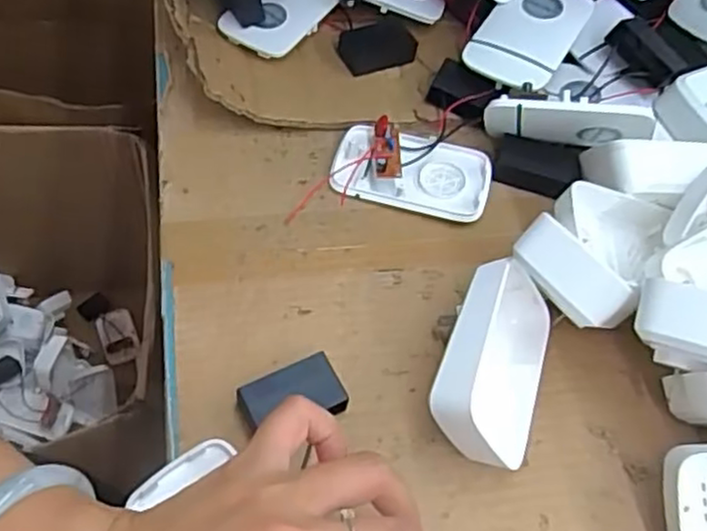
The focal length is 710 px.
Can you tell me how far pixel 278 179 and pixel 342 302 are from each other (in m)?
0.095

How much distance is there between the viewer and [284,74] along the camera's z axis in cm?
48.4

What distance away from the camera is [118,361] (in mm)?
1147

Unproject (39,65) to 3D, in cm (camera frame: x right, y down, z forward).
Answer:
(-58.3, -37.2, 125.9)

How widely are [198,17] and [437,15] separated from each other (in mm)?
171

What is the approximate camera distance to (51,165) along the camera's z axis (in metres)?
0.956

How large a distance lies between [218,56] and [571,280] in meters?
0.271

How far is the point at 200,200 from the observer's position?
0.423 m

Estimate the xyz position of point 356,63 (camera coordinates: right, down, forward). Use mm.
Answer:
(1, -143, 493)

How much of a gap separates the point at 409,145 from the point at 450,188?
0.135 feet

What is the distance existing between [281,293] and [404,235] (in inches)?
3.33

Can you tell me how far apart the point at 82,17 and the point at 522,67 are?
971mm

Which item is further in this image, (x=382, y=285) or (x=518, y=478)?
(x=382, y=285)

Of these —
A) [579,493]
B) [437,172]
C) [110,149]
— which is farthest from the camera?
[110,149]

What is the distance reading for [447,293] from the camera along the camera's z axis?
407 mm

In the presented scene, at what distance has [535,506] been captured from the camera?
13.76 inches

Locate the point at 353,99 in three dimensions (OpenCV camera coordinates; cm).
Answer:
(-0.1, -11.3, 47.4)

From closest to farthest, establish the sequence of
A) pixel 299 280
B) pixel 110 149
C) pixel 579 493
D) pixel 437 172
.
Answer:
pixel 579 493, pixel 299 280, pixel 437 172, pixel 110 149

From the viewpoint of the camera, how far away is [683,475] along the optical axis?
33.9 cm

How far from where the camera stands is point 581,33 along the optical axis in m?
0.476

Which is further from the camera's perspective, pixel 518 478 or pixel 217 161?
pixel 217 161

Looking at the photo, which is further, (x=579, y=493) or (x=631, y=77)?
(x=631, y=77)

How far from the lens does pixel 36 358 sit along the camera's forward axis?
2.821 feet
